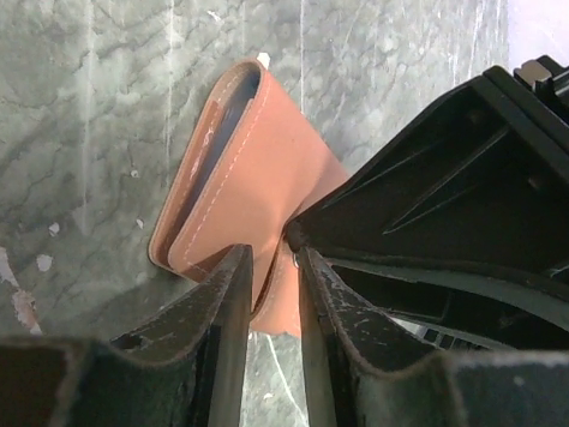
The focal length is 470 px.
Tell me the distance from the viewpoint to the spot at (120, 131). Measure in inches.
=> About 5.3 in.
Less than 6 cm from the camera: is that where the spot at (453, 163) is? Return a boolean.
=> False
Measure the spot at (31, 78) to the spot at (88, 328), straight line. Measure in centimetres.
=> About 6.8 cm.
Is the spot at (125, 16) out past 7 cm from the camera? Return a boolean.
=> True
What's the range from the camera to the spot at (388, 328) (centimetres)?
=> About 8.9 cm.
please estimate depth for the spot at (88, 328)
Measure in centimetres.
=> About 13.2 cm.
